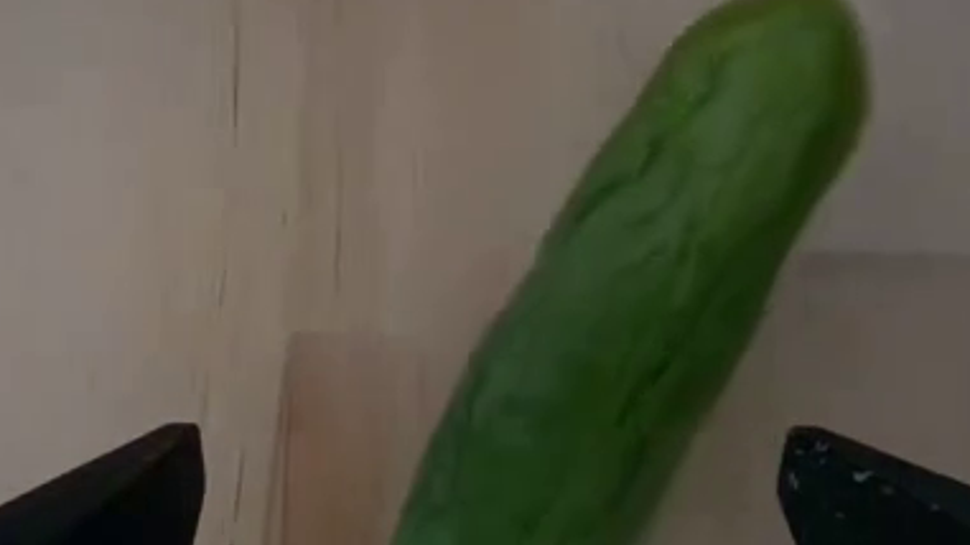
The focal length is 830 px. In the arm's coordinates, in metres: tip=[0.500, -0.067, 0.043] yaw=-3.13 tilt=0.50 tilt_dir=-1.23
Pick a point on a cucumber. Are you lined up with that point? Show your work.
Cucumber: pixel (594, 408)
Where the gripper would land: (515, 468)
Gap right in the image ≈ 0.012 m
Gap up in the image ≈ 0.009 m
Image right, in the arm's axes = (cos(yaw), sin(yaw)) = (cos(-3.13), sin(-3.13)) = (-1.000, -0.012)
Image up, in the arm's axes = (-sin(yaw), cos(yaw)) = (0.012, -1.000)
Move = gap right · image right + gap up · image up = 0.012 · (-1.000, -0.012) + 0.009 · (0.012, -1.000) = (-0.012, -0.009) m
Goal = tip + move = (0.500, -0.067) + (-0.012, -0.009) = (0.488, -0.076) m
Distance to move = √((-0.012)² + (-0.009)²) = 0.015 m
Lined up (within 0.02 m)? 0.015 < 0.02, so yes
